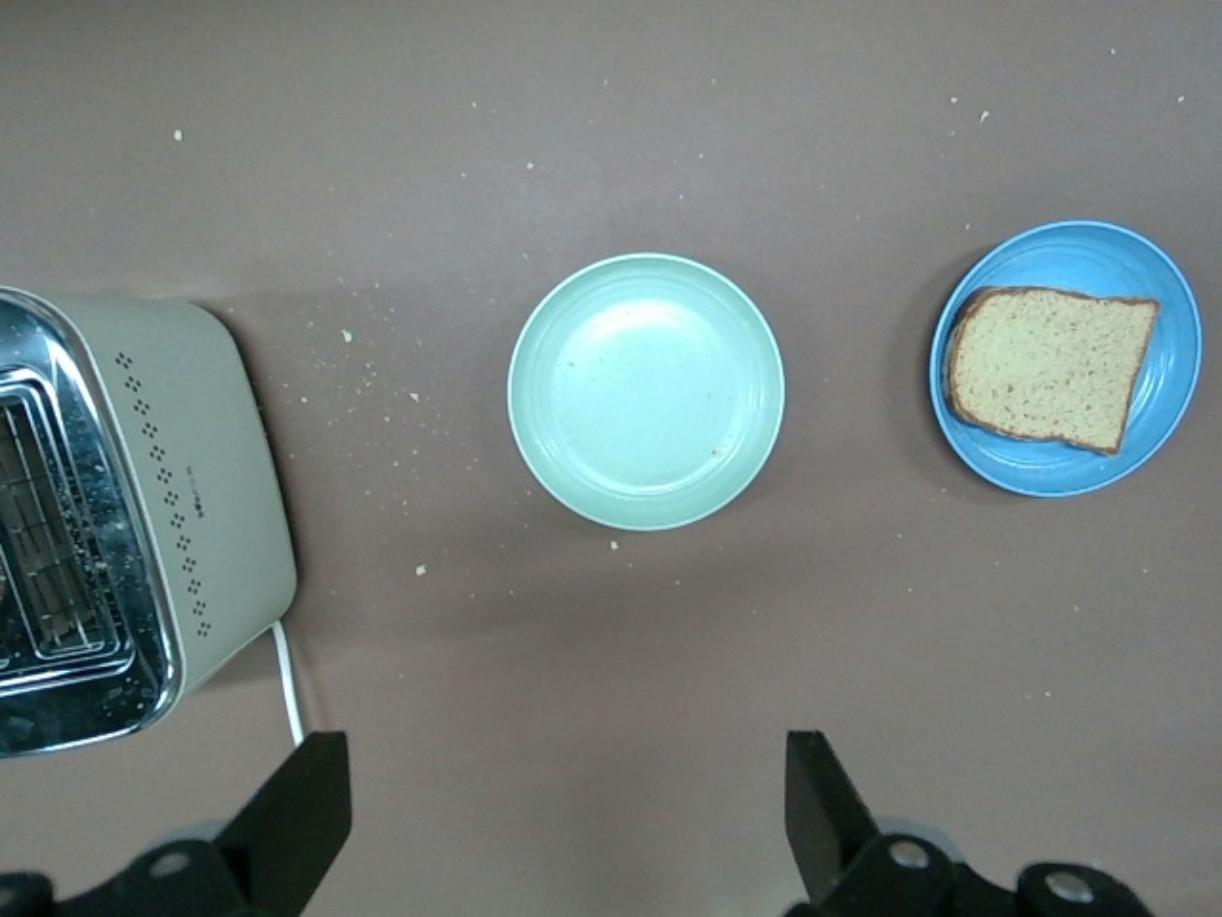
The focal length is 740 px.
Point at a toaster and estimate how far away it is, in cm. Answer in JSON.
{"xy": [146, 549], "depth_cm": 38.7}
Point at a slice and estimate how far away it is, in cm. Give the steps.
Location: (1041, 362)
Edge pixels: (949, 345), (1137, 378)
Apparent size = sqrt((1137 - 949)^2 + (378 - 345)^2) = 191 px
True size: about 13.8 cm
Depth = focal length * true size / apparent size = 740 * 13.8 / 191 = 53.5 cm
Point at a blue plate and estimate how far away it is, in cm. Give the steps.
Location: (1100, 258)
Edge pixels: (1066, 222), (1066, 495)
Apparent size = 495 - 222 = 273 px
True size: about 19.8 cm
Depth = focal length * true size / apparent size = 740 * 19.8 / 273 = 53.7 cm
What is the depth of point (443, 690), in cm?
59.1
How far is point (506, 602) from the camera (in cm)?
57.9
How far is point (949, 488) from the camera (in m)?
0.568
